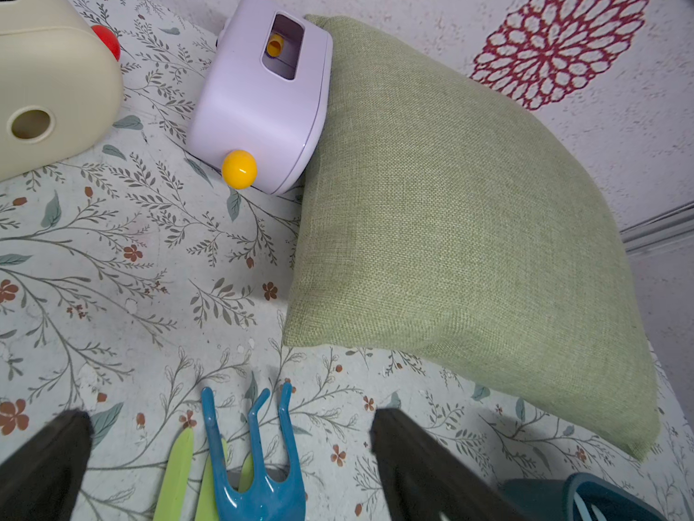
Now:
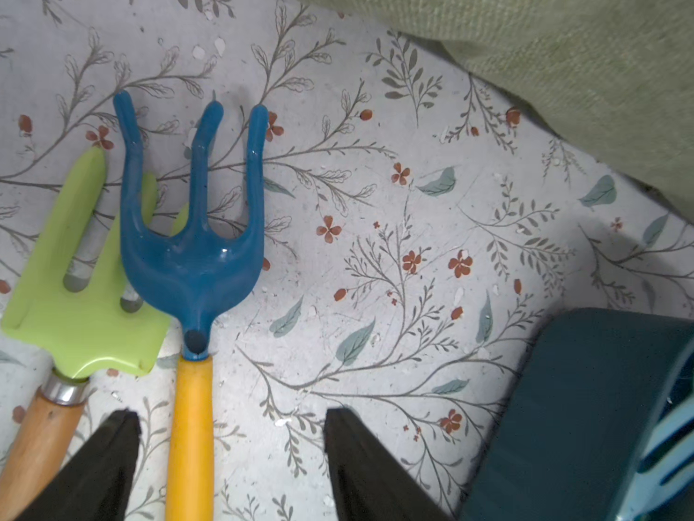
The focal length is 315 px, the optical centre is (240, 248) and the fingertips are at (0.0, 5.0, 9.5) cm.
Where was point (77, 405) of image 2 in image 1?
out of view
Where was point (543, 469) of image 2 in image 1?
out of view
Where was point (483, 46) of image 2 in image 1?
[390, 332]
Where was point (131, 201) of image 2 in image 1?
[218, 467]
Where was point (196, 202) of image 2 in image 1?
[256, 458]
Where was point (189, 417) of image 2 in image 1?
out of view
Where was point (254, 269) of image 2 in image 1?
[302, 504]
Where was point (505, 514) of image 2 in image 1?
out of view
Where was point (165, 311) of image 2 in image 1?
out of view
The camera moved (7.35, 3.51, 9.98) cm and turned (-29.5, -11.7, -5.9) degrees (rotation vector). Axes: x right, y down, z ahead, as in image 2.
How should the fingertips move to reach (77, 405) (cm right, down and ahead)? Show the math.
In image 1: out of view, so can't triangulate
Depth by eye ≈ 14.1 cm
Right of the camera ≈ -7.2 cm
Down from the camera ≈ 6.6 cm
Offset = (right, down, depth) - fingertips = (-7.2, 6.6, 14.1) - (0.0, 5.0, 9.5) = (-7.2, 1.6, 4.6) cm
If I closed now, would that point be between the fingertips? no
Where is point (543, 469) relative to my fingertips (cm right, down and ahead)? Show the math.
In image 1: out of view, so can't triangulate
Depth by eye ≈ 17.1 cm
Right of the camera ≈ 16.6 cm
Down from the camera ≈ 11.3 cm
Offset = (right, down, depth) - fingertips = (16.6, 11.3, 17.1) - (0.0, 5.0, 9.5) = (16.6, 6.3, 7.6) cm
If I closed now, would that point be between the fingertips? no
